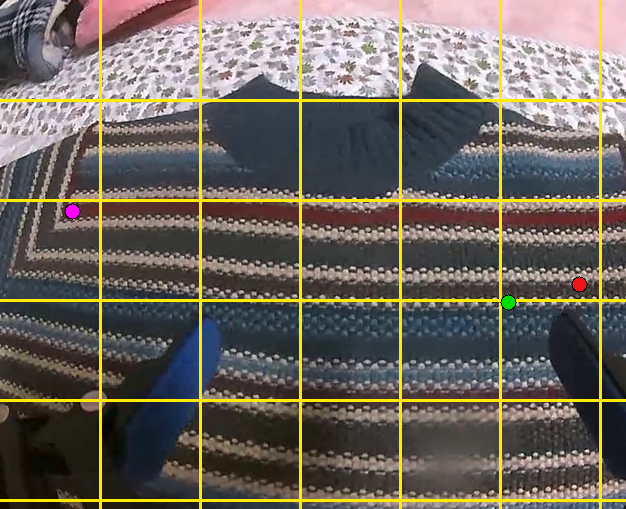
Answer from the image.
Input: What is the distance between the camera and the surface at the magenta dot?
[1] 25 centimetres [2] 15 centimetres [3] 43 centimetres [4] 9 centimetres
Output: [1]
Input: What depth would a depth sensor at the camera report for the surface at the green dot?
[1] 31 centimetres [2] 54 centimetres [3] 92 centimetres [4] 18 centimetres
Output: [4]
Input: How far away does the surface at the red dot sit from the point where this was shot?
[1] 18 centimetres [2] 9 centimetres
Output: [1]
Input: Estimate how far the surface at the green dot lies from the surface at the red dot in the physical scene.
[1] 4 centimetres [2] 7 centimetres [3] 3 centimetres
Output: [1]
